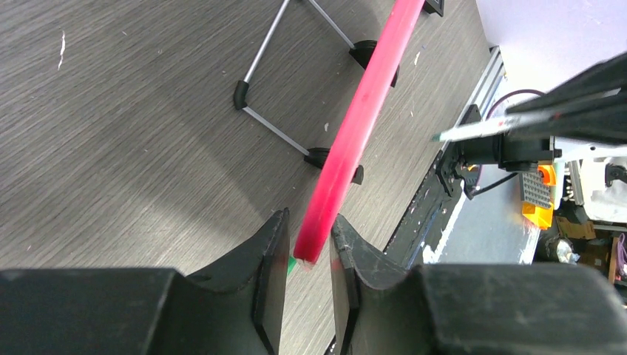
| farther of the point at [415, 232] and the point at [41, 324] | The point at [415, 232]. |
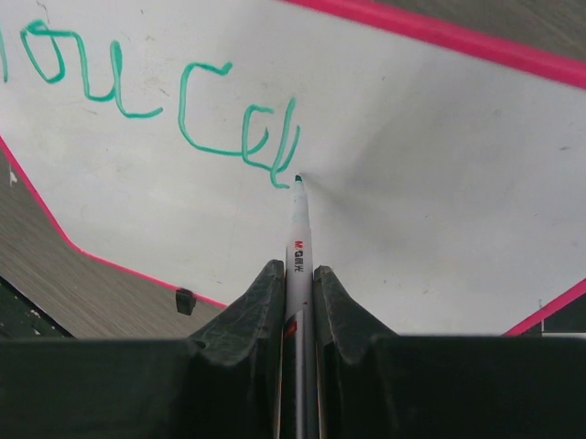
| farther of the point at [156, 390] and the point at [573, 56] | The point at [573, 56]. |
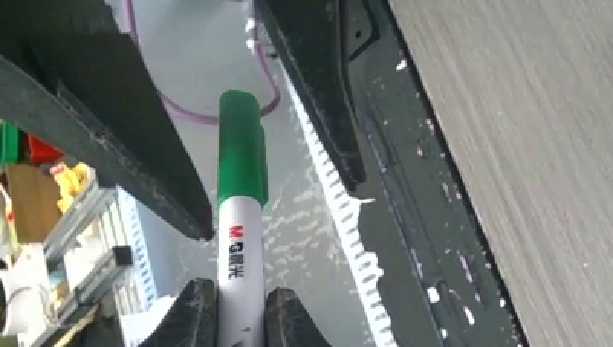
| farther of the point at [520, 51] and the point at [150, 257] | The point at [150, 257]. |
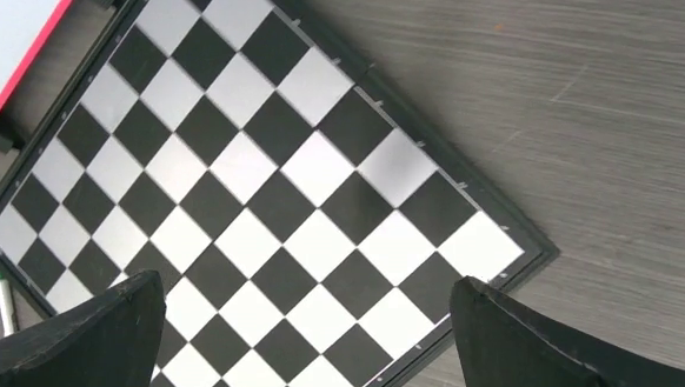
| farther of the point at [301, 377] and the point at [119, 288] | The point at [301, 377]. |
